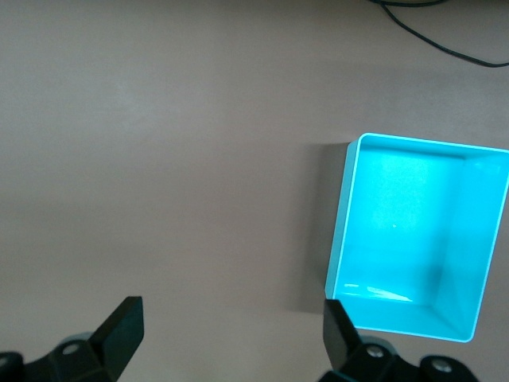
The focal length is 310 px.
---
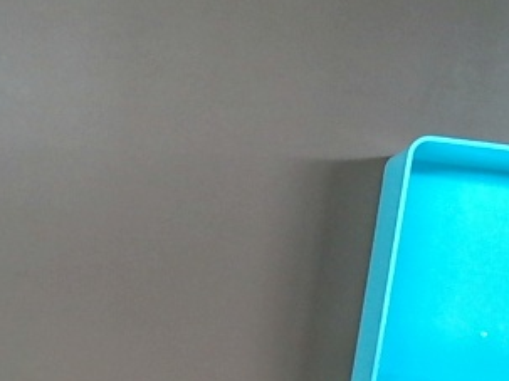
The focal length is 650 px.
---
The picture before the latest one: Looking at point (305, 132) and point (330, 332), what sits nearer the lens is point (330, 332).
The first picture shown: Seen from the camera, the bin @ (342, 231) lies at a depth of 51.2 centimeters.
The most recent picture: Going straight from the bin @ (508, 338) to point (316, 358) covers 17.4 centimeters.
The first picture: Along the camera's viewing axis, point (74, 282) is 63.5 centimeters out.
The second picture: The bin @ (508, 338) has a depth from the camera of 60.1 centimeters.
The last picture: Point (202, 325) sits 58.6 centimeters from the camera.
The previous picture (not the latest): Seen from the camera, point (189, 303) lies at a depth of 63.1 centimeters.
